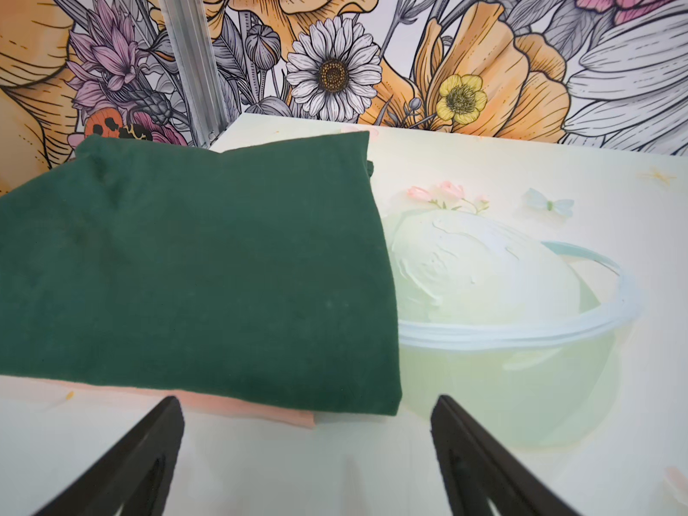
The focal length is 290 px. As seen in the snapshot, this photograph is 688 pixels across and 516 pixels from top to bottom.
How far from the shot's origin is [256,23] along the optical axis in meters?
0.348

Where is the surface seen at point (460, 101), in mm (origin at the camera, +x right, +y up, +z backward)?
(145, 187, -382)

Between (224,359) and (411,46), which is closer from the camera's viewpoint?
(224,359)

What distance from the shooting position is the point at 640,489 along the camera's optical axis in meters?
0.165

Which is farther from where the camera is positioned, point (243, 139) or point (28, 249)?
point (243, 139)

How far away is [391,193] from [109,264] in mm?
248

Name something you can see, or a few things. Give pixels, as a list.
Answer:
- pale peach t-shirt (263, 408)

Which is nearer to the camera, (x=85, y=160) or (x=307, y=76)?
(x=85, y=160)

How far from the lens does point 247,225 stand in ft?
0.661

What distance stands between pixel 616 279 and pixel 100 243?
1.252 ft

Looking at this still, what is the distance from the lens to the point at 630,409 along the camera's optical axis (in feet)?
0.623

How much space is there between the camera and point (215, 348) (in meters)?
0.150

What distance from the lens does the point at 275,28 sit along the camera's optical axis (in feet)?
1.150

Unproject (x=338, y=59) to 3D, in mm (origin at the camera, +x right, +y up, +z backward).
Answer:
(-9, 239, -366)

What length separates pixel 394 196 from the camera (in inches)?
11.89

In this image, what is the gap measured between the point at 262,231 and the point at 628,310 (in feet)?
0.877

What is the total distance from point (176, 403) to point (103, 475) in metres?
0.028

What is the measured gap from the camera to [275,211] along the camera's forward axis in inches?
8.29
